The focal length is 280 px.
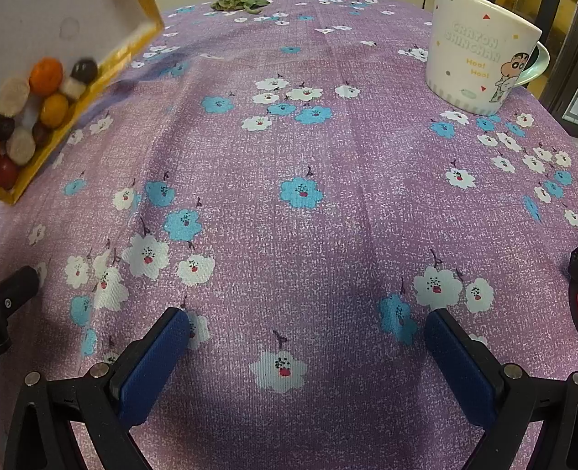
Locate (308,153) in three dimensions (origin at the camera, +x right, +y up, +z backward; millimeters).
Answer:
(11, 48, -163)

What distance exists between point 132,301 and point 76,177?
0.422ft

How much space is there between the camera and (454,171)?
0.153m

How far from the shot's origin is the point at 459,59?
6.30 inches

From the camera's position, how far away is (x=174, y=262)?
128 mm

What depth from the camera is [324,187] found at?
0.486ft

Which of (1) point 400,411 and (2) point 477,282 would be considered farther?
(2) point 477,282

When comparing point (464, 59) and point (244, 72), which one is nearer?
point (464, 59)

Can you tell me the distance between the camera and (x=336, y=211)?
0.140m

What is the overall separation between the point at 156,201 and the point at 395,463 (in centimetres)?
17.3

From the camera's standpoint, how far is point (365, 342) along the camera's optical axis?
0.343ft

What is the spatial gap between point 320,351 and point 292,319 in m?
0.017

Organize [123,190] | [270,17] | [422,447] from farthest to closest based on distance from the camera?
1. [270,17]
2. [123,190]
3. [422,447]

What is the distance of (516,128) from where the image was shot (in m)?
0.184

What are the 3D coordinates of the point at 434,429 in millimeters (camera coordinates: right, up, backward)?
(56, -78, -80)

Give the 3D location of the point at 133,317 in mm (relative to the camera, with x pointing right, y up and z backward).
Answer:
(-72, -38, -112)

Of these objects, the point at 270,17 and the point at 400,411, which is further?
the point at 270,17

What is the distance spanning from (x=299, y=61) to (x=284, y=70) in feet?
0.078

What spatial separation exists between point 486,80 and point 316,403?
248 mm

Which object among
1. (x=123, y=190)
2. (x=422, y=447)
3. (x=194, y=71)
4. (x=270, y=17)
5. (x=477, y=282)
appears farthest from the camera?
(x=270, y=17)

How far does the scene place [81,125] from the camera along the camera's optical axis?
206 millimetres

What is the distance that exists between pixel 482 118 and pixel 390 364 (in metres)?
0.220

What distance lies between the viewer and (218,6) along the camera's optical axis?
398 millimetres
